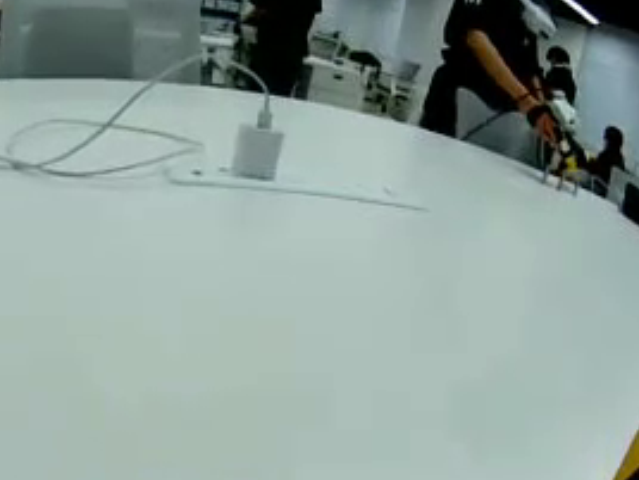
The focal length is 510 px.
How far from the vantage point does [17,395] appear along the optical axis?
0.176 meters

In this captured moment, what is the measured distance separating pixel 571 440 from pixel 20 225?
39.5 cm

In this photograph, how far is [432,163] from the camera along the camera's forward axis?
877 millimetres

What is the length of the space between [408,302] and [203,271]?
14.9 centimetres

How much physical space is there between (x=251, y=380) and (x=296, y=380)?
24mm

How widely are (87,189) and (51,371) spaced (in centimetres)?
22.8

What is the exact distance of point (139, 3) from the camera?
3.218 feet

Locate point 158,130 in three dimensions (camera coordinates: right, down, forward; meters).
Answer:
(-0.192, -0.143, 0.604)

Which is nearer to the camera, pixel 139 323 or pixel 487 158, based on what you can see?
pixel 139 323

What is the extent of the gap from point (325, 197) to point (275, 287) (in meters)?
0.216

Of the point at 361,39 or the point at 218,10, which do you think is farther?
the point at 361,39

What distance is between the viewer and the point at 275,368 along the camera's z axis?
24.7cm

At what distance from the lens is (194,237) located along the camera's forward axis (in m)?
0.353

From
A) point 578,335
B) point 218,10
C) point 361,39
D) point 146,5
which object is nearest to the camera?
point 578,335

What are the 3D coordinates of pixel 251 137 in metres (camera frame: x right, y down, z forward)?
(-0.061, -0.099, 0.478)

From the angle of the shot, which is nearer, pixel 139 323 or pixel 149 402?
pixel 149 402

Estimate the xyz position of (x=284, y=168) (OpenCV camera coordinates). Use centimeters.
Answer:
(-3.6, -8.0, 56.5)

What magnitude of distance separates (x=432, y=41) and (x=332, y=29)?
126.9cm

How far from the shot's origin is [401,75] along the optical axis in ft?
18.716

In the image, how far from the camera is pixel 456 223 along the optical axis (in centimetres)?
59.2

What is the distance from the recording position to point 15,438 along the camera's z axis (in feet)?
0.513

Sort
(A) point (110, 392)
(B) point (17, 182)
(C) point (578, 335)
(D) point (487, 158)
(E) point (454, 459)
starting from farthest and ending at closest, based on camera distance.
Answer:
(D) point (487, 158) → (C) point (578, 335) → (B) point (17, 182) → (E) point (454, 459) → (A) point (110, 392)

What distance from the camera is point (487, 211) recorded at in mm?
702
